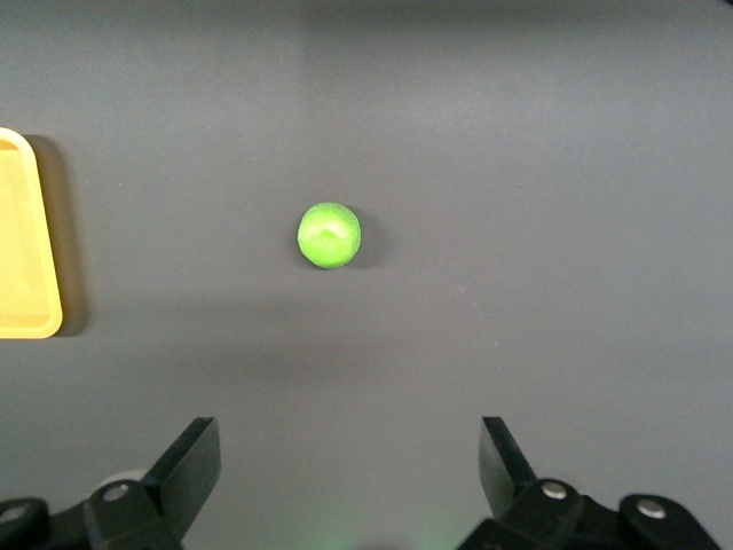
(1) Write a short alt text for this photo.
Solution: A round bright green object sits on a plain grey surface between a yellow tray at the left edge and two black gripper fingers at the bottom.
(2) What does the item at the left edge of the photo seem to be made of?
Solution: It looks like it is made of smooth plastic.
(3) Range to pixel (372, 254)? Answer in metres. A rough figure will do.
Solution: 0.57 meters
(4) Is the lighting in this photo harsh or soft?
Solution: Fairly soft, with blurry-edged shadows
